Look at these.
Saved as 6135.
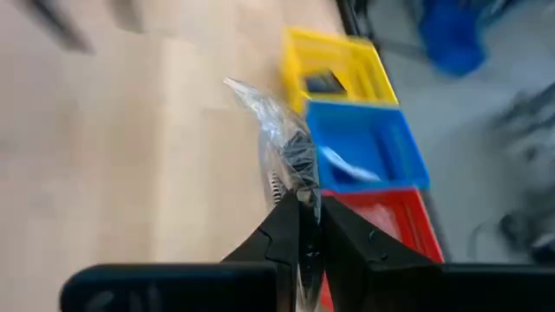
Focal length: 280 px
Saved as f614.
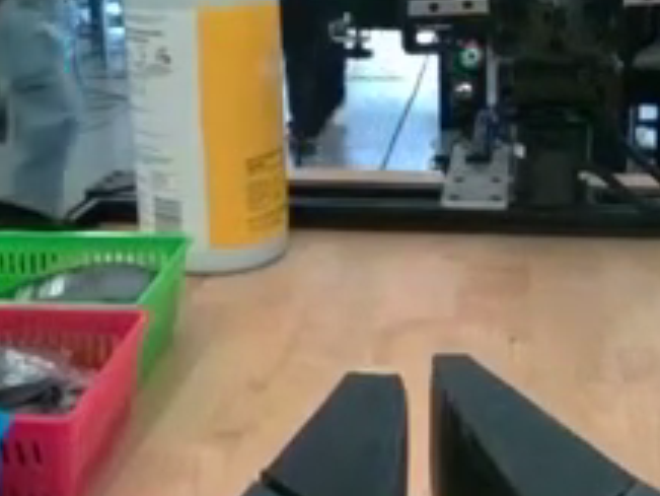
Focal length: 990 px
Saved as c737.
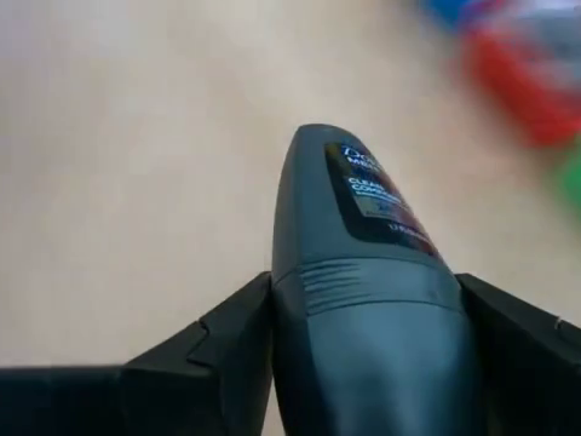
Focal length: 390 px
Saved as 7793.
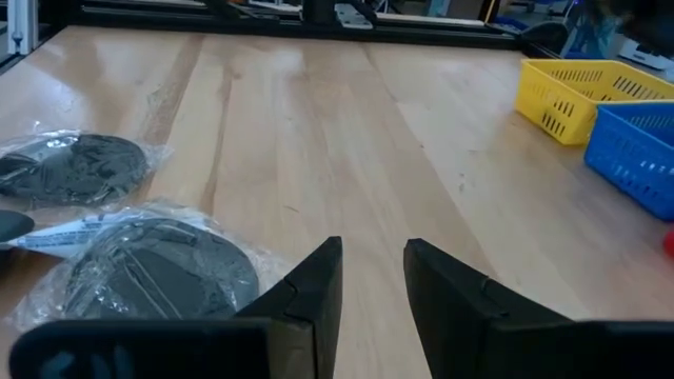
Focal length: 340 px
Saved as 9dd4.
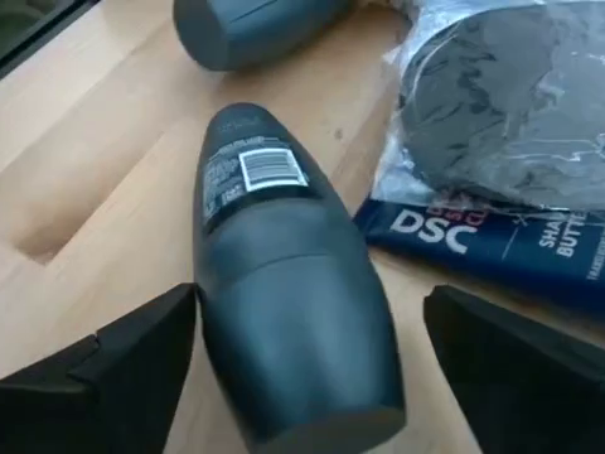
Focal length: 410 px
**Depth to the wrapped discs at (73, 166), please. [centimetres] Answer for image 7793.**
24.3 cm.

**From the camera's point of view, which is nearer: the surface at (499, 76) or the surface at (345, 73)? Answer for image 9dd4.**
The surface at (499, 76).

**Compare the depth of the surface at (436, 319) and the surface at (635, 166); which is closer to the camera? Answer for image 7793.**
The surface at (436, 319).

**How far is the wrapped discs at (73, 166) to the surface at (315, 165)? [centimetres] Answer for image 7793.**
17.7 cm.

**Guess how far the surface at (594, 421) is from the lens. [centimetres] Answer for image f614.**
49.8 cm.

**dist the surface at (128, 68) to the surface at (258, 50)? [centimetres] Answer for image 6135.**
16.9 cm.

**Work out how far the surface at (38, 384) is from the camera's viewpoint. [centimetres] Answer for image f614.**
43.4 cm.

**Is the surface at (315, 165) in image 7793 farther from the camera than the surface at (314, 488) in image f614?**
Yes.

